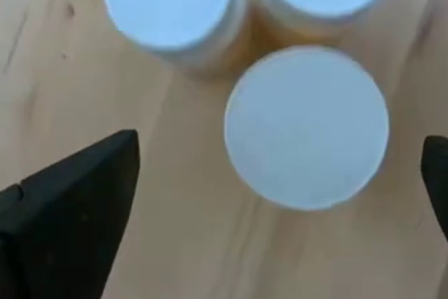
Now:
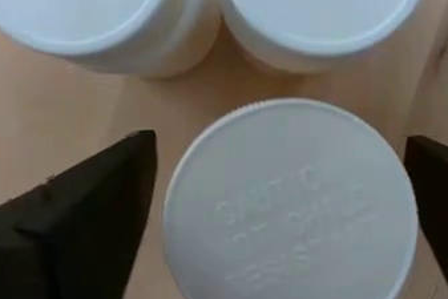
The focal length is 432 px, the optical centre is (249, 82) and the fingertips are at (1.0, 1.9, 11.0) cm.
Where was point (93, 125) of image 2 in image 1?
[151, 98]
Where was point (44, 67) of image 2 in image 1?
[119, 49]
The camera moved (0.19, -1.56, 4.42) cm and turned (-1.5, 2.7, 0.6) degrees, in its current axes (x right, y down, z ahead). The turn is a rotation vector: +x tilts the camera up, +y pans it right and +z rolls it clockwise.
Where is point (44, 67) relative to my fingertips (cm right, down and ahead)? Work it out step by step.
In image 1: (119, 49)
Lens distortion: small
Without the rotation = (119, 49) rotated by (1.5, -2.7, -0.6) degrees = (96, 38)
Shift in x = 96 - 44 = 52 px
Pixels from centre = 96 - 249 = -153 px
Depth = (focal length * move right - pixels from centre * move ahead) / shift = (432 * 0.19 - (-153) * 4.42) / 52 = (82.08 - (-676.26)) / 52 = 758.34 / 52 = 14.6 cm
Right of the camera = (x - centre x) * depth / focal length = (44 - 249) * 14.6 / 432 = -6.9 cm
Down from the camera = (y - centre y) * depth / focal length = (67 - 82) * 14.6 / 432 = -0.5 cm
From the fingertips = (right, down, depth) - fingertips = (-6.9, -0.5, 14.6) - (1.0, 1.9, 11.0) = (-7.9, -2.4, 3.6) cm
Between the fingers? no
